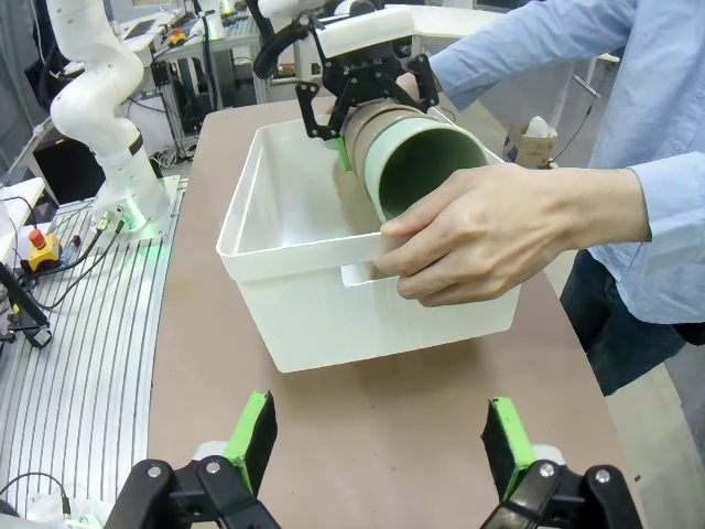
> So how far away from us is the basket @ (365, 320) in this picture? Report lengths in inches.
14.0 in
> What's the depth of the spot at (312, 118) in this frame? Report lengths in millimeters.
379 mm
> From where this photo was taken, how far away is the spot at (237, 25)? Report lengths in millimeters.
2138 mm
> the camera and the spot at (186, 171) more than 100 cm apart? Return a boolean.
True
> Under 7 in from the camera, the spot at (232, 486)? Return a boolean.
True
